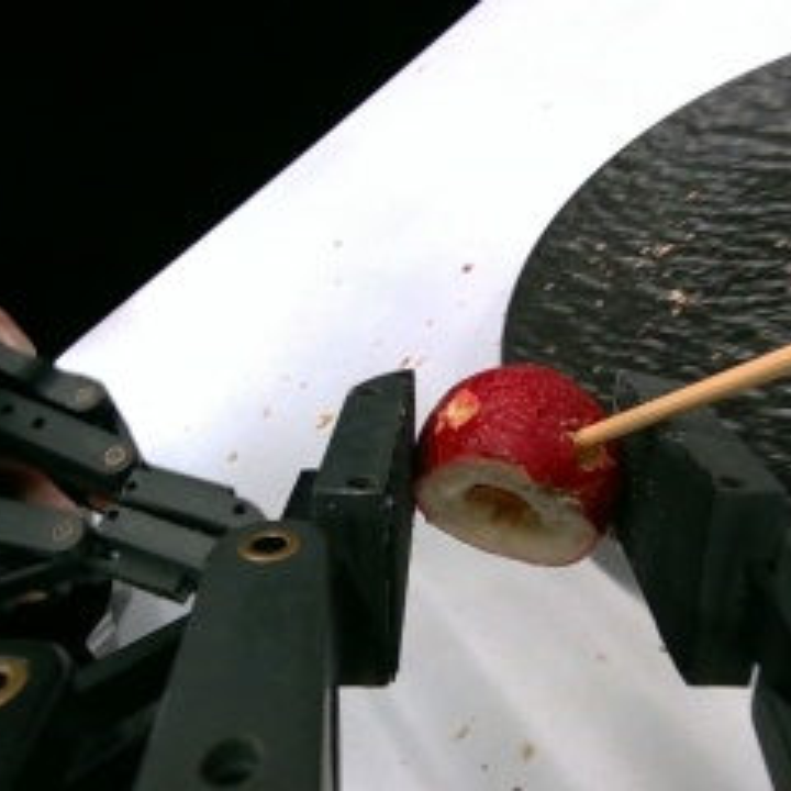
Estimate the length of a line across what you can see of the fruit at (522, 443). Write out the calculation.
True span ≈ 2.8 cm
Edge pixels: (496, 551), (541, 368)
Apparent span = √((541 - 496)² + (551 - 368)²) = 188 px
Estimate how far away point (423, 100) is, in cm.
48.1
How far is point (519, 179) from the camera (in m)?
0.35
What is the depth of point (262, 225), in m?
0.49
